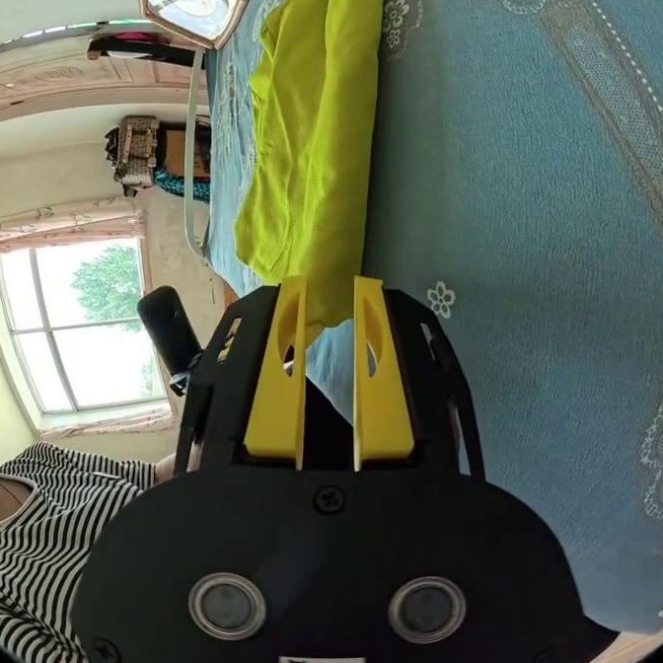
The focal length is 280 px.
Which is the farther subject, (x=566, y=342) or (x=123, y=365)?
(x=123, y=365)

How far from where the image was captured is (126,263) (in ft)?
11.847

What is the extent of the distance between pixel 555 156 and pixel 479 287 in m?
0.113

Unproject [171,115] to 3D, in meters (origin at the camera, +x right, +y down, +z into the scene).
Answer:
(-1.825, -2.316, 2.189)

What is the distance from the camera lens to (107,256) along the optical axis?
3395mm

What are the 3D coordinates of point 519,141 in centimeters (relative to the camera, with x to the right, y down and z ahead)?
(13.4, -12.7, 13.8)

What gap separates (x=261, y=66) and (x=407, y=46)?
1.228ft

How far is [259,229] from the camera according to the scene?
0.515m

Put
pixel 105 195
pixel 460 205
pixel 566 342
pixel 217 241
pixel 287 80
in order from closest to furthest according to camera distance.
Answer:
pixel 566 342
pixel 460 205
pixel 287 80
pixel 217 241
pixel 105 195

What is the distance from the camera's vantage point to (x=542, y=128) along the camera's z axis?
0.121 metres

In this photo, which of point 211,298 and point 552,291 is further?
point 211,298

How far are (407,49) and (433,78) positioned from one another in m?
0.056

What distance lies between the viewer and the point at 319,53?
278 millimetres

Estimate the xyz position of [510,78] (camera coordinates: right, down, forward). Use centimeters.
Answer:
(13.3, -17.8, 12.2)

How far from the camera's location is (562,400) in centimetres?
15.5

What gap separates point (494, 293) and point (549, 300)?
44 millimetres

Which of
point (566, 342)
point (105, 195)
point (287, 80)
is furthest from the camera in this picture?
point (105, 195)

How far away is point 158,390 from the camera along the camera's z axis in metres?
4.771

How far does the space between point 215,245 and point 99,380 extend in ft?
16.119

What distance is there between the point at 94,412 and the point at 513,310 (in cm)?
637.8

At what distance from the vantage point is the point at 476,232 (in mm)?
191

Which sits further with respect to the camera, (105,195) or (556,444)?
(105,195)

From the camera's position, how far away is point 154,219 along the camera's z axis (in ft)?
11.283
